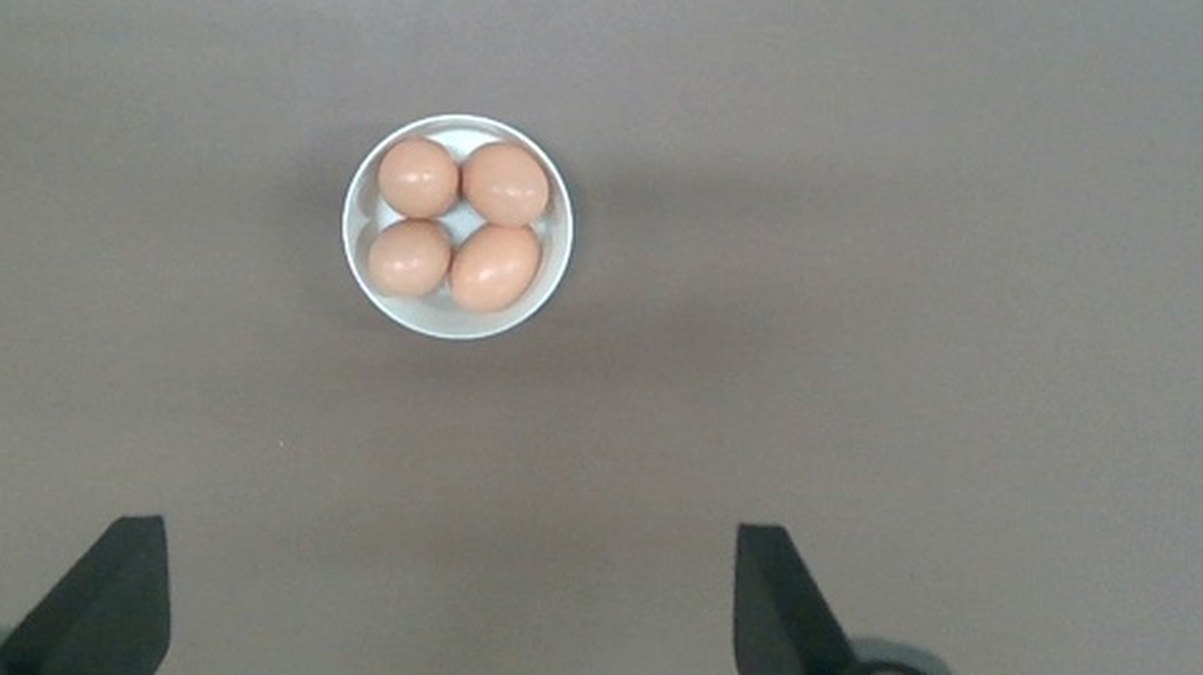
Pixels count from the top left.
how wide is the bowl, more than 7 centimetres? Reply YES or NO. YES
how wide is the top egg at (413, 168), more than 2 centimetres? Reply YES or NO. YES
